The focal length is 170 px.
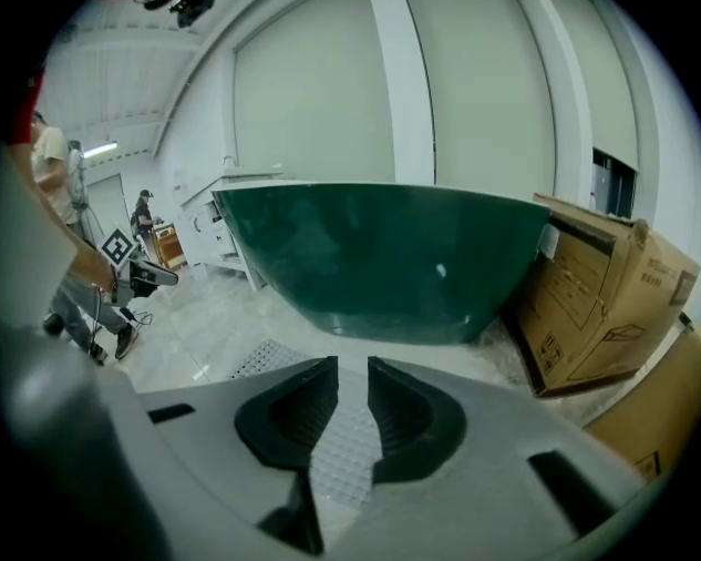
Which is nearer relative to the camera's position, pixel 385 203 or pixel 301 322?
pixel 385 203

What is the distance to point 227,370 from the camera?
548 millimetres

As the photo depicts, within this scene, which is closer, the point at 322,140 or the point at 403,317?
the point at 403,317

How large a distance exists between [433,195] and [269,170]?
1.211 meters

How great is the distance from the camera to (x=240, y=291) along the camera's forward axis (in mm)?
1140

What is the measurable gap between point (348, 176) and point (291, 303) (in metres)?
0.932

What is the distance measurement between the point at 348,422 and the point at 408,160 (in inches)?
44.56

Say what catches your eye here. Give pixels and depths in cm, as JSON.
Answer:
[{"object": "mat", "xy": [260, 358], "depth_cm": 59.7}]

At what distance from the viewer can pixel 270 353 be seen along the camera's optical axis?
623 millimetres

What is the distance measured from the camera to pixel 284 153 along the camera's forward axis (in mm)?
1147

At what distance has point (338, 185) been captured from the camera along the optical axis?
30.6cm

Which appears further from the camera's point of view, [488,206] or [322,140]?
[322,140]

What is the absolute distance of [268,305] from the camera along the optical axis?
94.3 centimetres

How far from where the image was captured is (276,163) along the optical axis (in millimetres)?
1222

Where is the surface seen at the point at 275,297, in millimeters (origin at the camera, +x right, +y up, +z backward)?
(-481, -111, -1013)

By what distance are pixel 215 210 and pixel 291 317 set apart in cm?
103.4

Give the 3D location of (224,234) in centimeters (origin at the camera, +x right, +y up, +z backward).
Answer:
(-85.9, 31.0, -95.7)

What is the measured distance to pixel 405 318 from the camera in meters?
0.500
